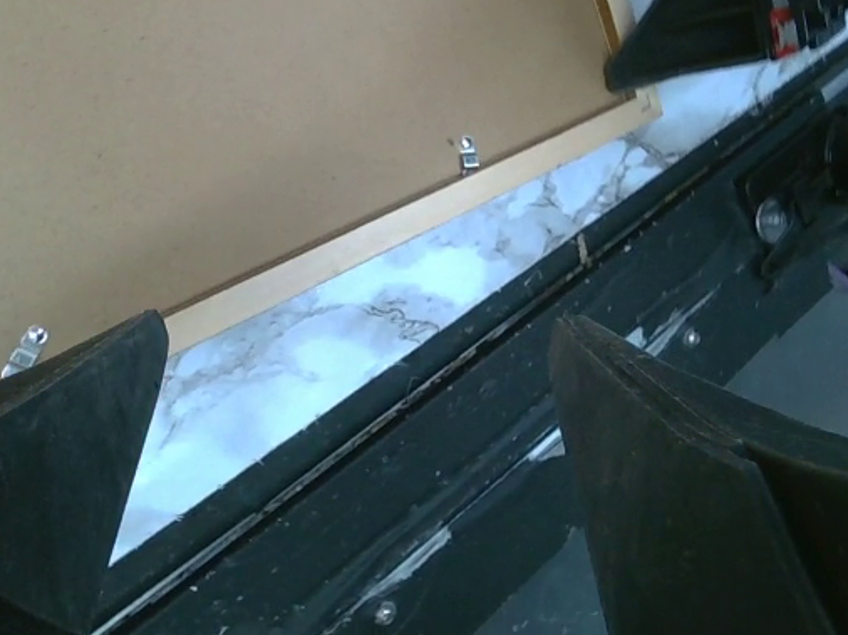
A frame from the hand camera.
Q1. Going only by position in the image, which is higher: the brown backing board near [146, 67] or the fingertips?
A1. the brown backing board near [146, 67]

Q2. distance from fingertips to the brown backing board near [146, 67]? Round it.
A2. 17 centimeters

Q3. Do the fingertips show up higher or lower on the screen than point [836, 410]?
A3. higher

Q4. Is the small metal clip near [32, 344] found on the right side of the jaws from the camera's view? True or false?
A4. false

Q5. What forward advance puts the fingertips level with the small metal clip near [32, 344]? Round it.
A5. 5 centimeters

